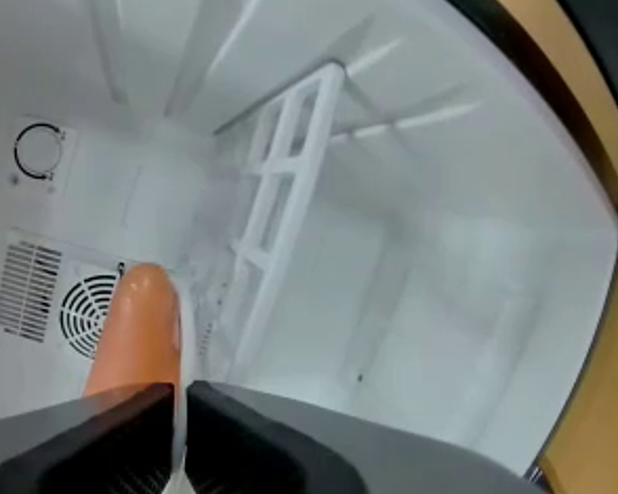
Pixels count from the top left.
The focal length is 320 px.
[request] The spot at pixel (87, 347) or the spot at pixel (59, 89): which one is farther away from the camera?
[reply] The spot at pixel (87, 347) lies farther out.
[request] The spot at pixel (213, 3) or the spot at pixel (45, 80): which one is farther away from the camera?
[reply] The spot at pixel (45, 80) lies farther out.
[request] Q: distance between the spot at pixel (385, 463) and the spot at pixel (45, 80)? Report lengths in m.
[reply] They're about 0.25 m apart.
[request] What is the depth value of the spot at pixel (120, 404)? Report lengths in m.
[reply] Somewhere near 0.08 m.
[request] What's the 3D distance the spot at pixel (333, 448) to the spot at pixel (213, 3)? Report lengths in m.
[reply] About 0.12 m.
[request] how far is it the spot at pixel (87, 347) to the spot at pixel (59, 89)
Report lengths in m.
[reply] Estimated: 0.21 m.
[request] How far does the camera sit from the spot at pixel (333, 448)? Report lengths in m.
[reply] The spot at pixel (333, 448) sits about 0.07 m away.
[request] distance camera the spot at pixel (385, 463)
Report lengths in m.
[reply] Around 0.07 m.
